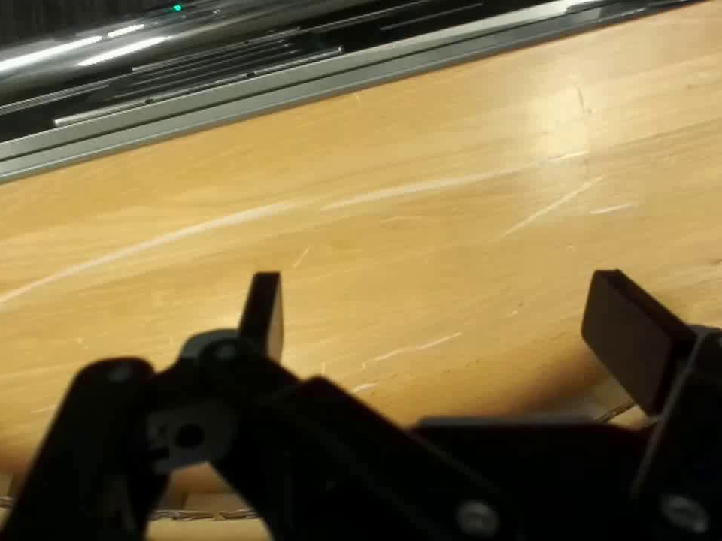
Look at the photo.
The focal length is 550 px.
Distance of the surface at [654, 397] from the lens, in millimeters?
Around 132 mm.

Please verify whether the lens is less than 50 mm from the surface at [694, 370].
No.

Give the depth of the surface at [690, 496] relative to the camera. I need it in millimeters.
Around 71 mm.

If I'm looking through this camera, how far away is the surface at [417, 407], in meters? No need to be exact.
Around 0.46 m.

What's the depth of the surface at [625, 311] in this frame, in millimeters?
Around 142 mm.

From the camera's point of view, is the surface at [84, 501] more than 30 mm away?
Yes.

